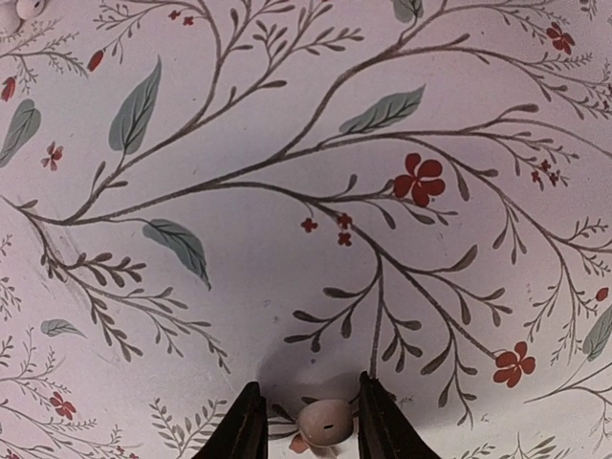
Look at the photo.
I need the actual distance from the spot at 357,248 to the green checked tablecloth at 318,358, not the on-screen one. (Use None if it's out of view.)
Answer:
None
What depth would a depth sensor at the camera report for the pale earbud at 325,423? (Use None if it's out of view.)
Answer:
Depth: 88 millimeters.
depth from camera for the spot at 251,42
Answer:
Around 88 millimeters.
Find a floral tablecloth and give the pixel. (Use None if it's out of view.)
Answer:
287,191
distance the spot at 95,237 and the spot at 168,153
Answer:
My estimate is 38 millimeters.
